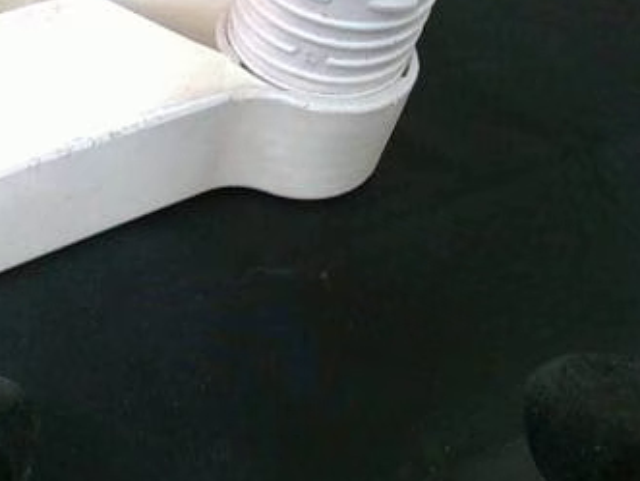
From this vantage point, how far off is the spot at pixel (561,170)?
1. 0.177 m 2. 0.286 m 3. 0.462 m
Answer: 2. 0.286 m
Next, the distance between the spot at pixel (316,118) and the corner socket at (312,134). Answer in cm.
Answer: 0.6 cm
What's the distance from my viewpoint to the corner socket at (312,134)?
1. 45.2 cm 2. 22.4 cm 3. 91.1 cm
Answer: 2. 22.4 cm
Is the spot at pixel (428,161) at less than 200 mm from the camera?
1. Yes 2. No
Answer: 2. No
